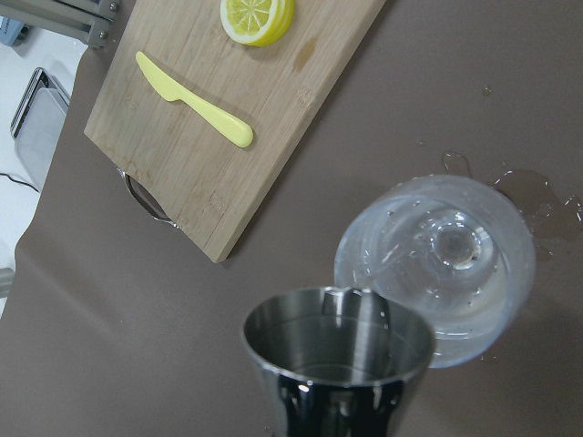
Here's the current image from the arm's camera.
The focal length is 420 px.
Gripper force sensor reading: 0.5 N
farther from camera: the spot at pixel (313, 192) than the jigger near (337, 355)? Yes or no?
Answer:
Yes
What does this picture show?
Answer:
A shiny metal jigger is in front of a clear glass on a brown surface, with a wooden cutting board holding a yellow knife and a cut lemon nearby.
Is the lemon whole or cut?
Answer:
Cut
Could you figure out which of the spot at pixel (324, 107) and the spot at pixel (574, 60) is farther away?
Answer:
spot at pixel (324, 107)
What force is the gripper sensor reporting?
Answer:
0.5 N
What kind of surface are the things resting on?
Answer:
A dark brown covered tabletop
